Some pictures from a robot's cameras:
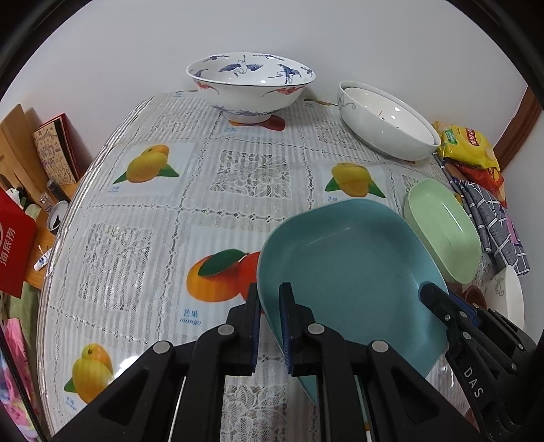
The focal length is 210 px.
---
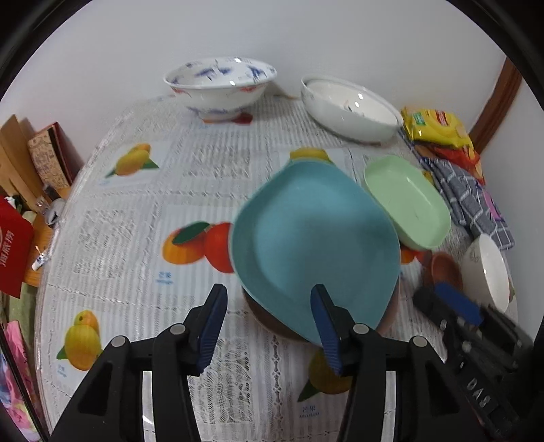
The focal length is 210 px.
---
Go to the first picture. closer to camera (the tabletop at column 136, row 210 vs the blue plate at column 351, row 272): the blue plate
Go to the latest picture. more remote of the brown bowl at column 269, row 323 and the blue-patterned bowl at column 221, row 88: the blue-patterned bowl
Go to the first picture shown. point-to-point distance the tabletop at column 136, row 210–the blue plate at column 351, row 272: 0.207 m
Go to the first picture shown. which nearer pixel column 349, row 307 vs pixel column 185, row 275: pixel column 349, row 307
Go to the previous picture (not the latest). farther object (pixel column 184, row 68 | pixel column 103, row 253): pixel column 184, row 68
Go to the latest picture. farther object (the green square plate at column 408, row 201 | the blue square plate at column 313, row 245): the green square plate
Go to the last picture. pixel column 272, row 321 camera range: 0.159 m
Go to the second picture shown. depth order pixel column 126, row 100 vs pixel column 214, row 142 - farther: pixel column 126, row 100
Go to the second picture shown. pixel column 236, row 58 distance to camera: 0.290 m
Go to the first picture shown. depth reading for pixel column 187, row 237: 0.177 m
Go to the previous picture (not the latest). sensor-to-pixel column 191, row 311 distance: 0.149 m
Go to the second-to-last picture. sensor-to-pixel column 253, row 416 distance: 0.114 m
